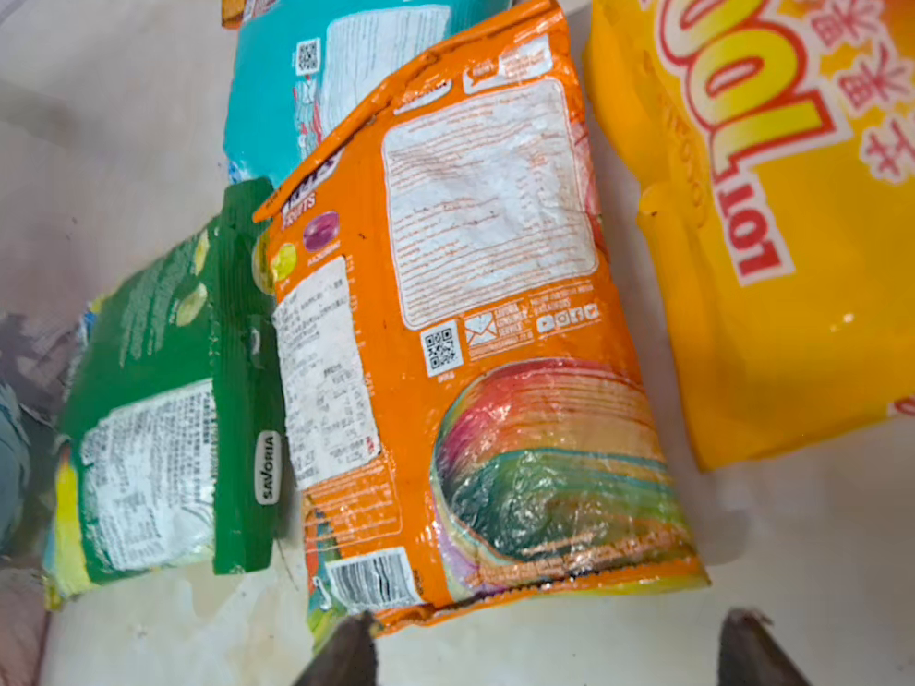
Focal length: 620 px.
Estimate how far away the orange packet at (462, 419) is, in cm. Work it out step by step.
Actual size ≈ 14.6 cm
Opposite edges: (378, 87), (508, 600)
Apparent size = √((508 - 378)² + (600 - 87)²) = 529 px
Distance = focal length × actual size / apparent size = 620 × 14.6 / 529 = 17.1 cm
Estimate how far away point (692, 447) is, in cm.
15.6
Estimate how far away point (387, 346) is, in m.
0.175
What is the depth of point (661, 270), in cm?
16.7
